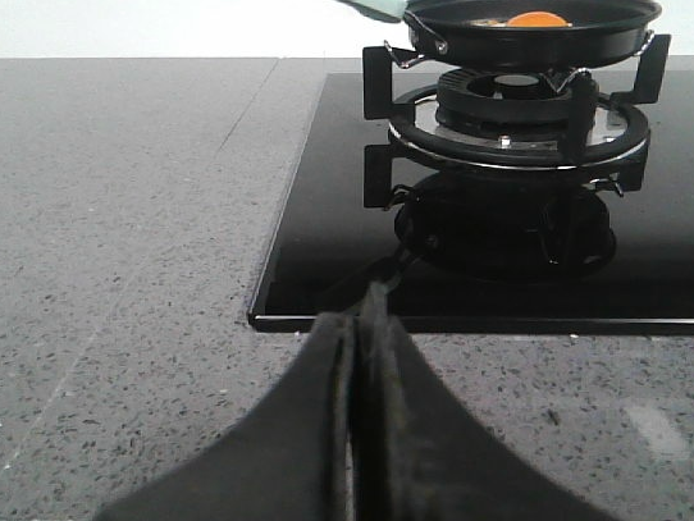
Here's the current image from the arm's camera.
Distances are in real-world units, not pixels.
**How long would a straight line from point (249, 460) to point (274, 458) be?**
0.3cm

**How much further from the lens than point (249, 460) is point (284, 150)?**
36.5cm

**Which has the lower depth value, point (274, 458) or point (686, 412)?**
point (274, 458)

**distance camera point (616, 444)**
19.6cm

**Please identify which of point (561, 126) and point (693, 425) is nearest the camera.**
point (693, 425)

